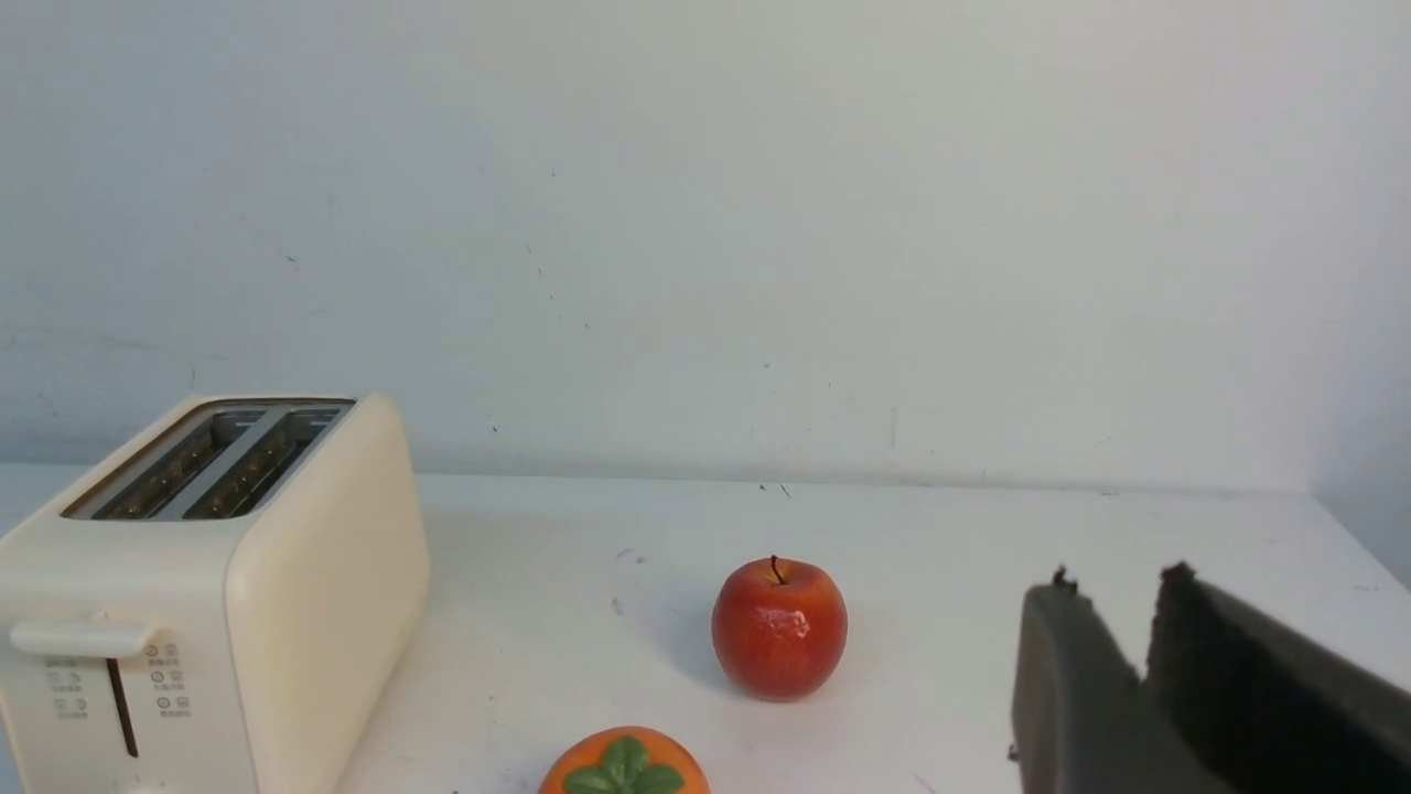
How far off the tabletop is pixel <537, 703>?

about 0.0 inches

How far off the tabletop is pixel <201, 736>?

about 3.8 inches

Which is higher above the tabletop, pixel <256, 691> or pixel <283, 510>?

pixel <283, 510>

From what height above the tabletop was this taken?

about 15.1 inches

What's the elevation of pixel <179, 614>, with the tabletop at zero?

about 6.2 inches

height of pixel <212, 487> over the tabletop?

about 6.8 inches

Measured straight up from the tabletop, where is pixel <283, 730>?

about 3.5 inches

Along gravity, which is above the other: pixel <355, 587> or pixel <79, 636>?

pixel <79, 636>

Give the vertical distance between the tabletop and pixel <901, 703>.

about 0.0 inches

